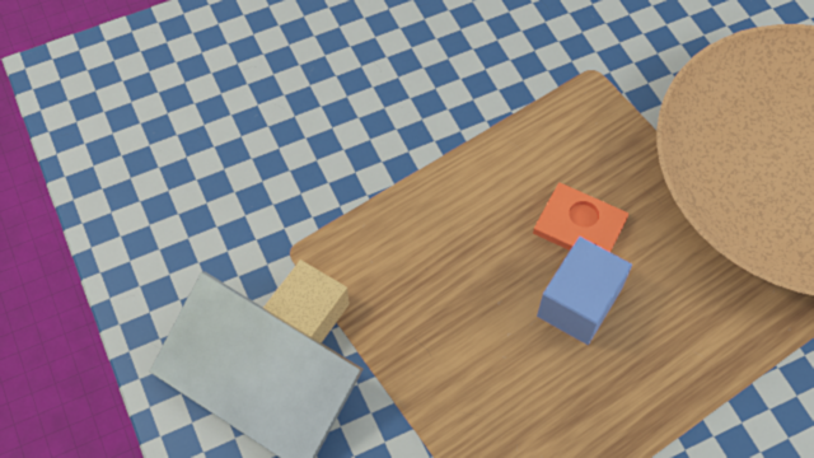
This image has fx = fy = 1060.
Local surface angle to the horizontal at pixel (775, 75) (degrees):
28°
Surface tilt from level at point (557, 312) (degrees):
90°
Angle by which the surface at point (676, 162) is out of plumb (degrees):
55°
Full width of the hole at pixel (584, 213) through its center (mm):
26 millimetres
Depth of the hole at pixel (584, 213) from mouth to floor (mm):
7 millimetres
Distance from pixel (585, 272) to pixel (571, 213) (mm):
89 millimetres
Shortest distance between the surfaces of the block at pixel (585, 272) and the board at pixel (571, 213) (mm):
8 millimetres
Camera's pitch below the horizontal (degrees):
62°
